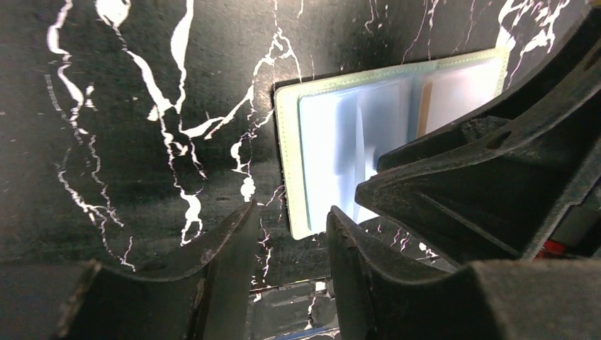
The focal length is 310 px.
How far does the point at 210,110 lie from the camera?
6.11 inches

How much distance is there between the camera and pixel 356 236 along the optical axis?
0.327ft

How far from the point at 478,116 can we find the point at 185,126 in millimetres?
146

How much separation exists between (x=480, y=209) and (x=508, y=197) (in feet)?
0.041

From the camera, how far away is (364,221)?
23.2cm

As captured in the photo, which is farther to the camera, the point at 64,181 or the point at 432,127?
the point at 432,127

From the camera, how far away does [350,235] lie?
0.101m

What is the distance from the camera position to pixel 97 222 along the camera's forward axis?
0.164 meters

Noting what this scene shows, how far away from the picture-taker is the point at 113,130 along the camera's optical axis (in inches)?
5.70

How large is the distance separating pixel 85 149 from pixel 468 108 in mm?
222

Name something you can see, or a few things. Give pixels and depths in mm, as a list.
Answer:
- orange-tan plastic credit card (422, 106): 188 mm

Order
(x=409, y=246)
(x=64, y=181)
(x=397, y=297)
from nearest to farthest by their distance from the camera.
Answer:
(x=397, y=297)
(x=64, y=181)
(x=409, y=246)

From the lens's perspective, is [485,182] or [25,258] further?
[25,258]

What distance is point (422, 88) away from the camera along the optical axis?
18.5 centimetres

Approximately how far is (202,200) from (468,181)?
13.7 cm

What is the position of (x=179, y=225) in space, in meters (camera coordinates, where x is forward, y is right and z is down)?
(0.181, -0.069, 0.031)

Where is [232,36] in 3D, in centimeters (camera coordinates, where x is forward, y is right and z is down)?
(14.2, -2.9, -6.4)

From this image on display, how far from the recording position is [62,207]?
0.154 meters
